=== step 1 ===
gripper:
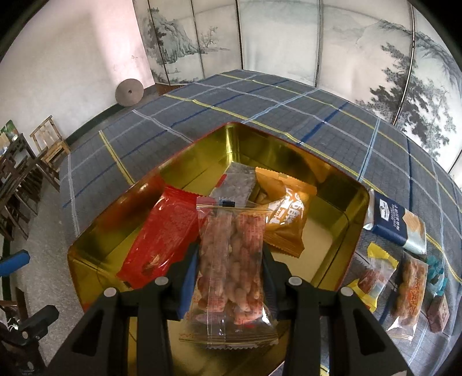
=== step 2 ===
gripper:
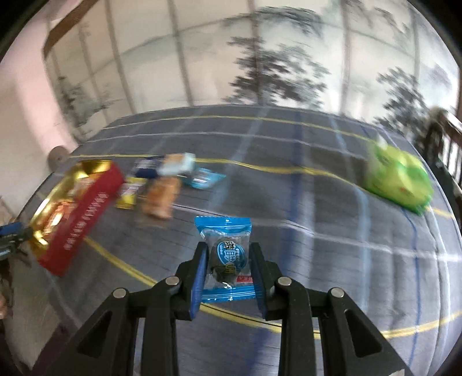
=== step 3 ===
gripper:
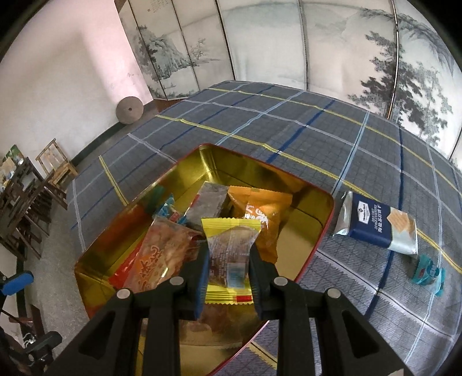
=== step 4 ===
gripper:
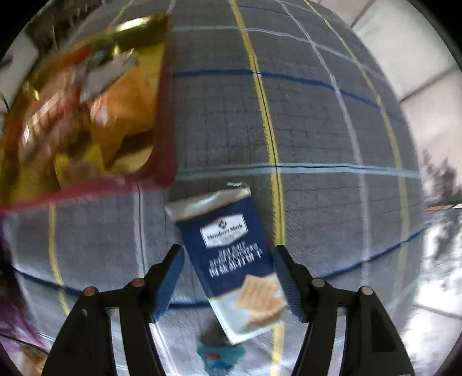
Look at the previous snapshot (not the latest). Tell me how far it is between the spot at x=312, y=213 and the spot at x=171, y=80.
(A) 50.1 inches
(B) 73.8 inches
B

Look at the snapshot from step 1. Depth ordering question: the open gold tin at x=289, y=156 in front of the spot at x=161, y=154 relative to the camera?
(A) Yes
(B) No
A

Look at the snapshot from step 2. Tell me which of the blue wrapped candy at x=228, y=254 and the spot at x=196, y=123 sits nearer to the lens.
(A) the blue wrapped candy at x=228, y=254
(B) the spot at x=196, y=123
A

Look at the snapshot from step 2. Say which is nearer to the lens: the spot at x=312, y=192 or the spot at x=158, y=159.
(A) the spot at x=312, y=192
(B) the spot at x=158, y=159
A

